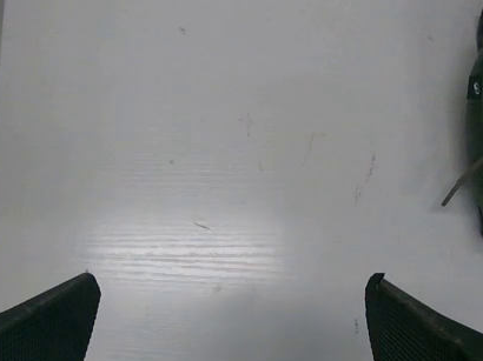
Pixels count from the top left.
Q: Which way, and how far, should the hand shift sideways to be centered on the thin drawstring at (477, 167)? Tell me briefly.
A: Looks like 185 mm right.
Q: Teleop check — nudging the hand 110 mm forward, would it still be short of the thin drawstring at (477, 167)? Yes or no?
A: yes
